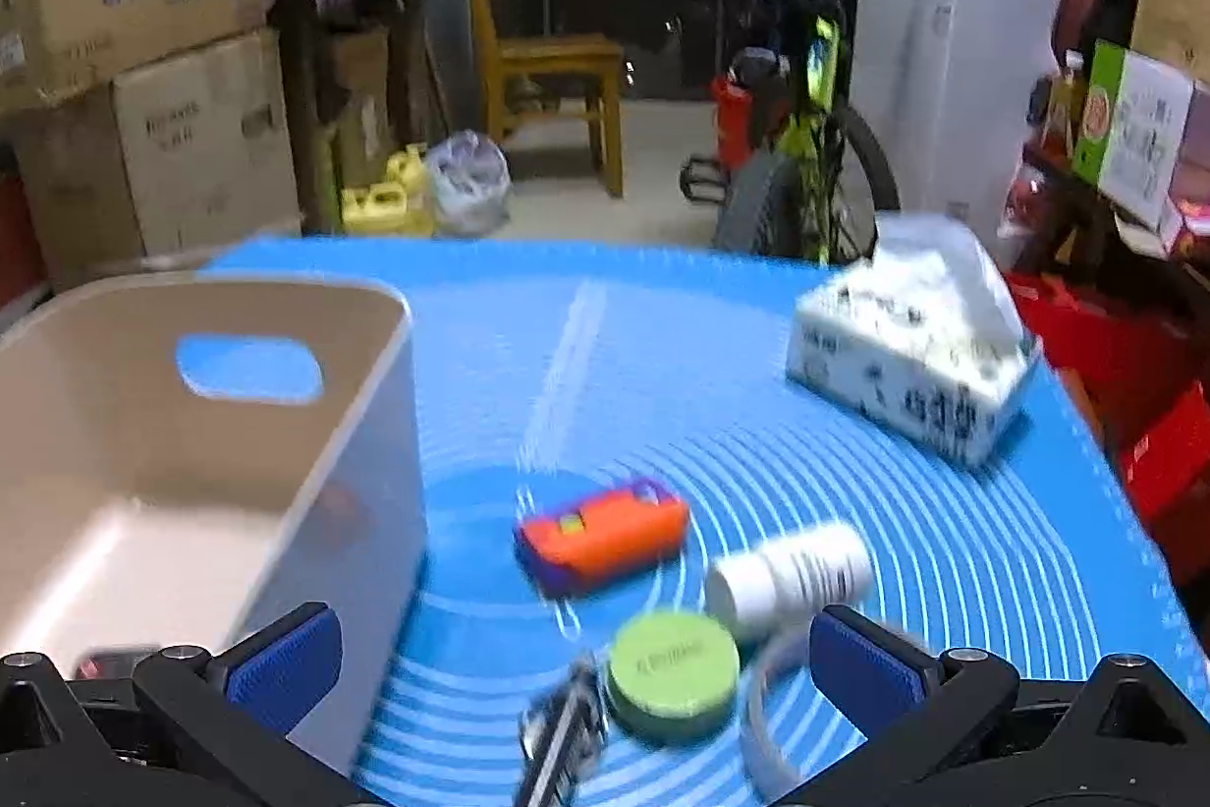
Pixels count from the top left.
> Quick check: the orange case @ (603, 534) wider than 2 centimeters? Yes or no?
Yes
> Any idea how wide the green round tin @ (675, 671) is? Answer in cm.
4.8 centimeters
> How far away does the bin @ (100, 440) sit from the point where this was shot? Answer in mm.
316 millimeters
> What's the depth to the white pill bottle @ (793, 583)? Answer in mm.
265 millimeters
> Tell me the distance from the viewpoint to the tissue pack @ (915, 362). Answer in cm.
36.3 centimeters
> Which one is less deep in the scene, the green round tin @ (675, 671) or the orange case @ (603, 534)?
The green round tin
